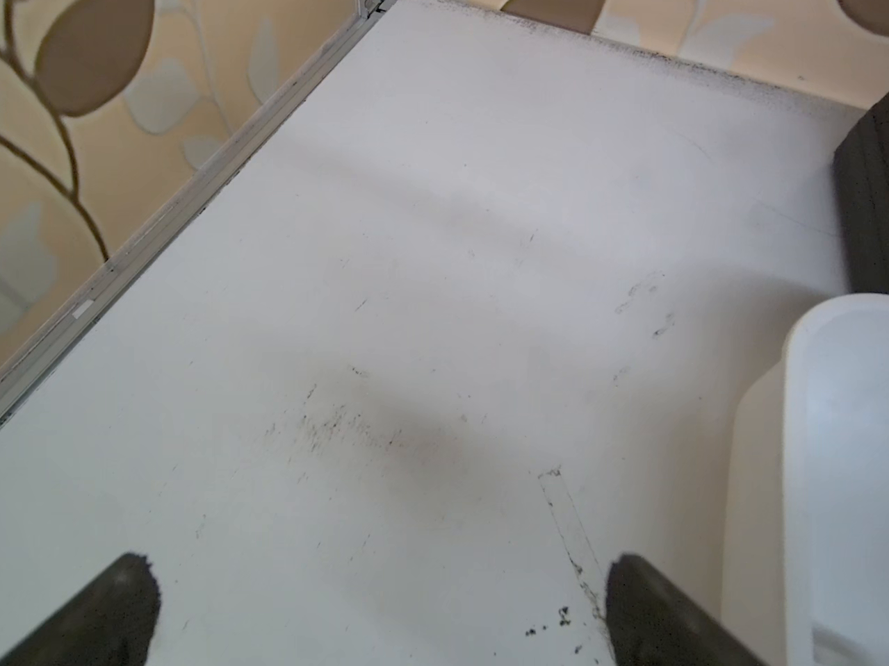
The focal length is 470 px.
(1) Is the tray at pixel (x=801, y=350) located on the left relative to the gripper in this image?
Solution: nope
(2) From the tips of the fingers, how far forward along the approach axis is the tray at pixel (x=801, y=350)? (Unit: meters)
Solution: 0.109 m
